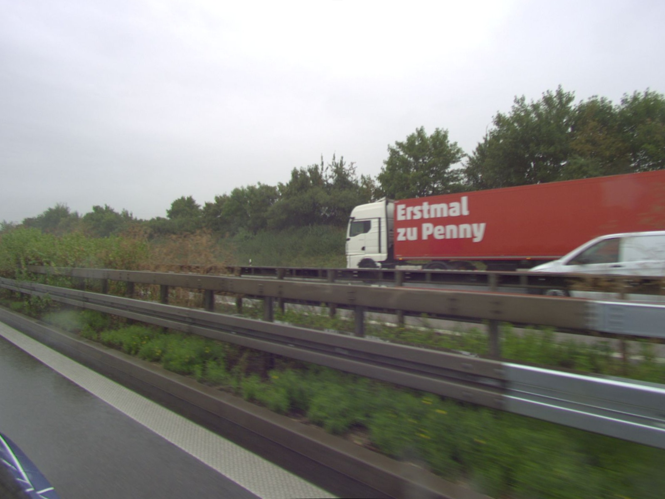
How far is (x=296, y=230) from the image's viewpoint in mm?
43002

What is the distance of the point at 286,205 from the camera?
43.0 metres

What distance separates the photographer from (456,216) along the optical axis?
16287mm

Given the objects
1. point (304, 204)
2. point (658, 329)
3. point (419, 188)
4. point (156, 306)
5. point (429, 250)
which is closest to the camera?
point (658, 329)

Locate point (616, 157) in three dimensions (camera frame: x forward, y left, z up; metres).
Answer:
(26.69, -18.56, 5.80)

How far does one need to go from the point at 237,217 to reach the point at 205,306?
139 ft

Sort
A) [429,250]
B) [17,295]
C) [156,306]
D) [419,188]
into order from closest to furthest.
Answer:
[156,306]
[17,295]
[429,250]
[419,188]

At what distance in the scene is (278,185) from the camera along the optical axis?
52.8 meters

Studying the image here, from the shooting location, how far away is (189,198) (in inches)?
2787

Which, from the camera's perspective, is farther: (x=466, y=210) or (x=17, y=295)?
(x=466, y=210)

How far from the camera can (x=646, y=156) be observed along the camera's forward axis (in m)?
28.5

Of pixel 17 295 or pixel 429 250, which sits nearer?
pixel 17 295

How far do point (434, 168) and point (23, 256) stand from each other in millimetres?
27486

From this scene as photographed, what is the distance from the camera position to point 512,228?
48.7 feet

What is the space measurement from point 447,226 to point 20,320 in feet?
45.3

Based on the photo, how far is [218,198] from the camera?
58.9m

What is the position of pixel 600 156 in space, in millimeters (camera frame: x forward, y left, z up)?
(26222, -17187, 5786)

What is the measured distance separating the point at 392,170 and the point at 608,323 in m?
32.7

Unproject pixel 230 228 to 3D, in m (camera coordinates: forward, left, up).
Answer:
(55.34, 13.45, 2.80)

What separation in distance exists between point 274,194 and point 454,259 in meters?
36.7

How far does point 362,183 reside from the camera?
40.5 meters

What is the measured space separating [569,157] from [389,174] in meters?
16.0
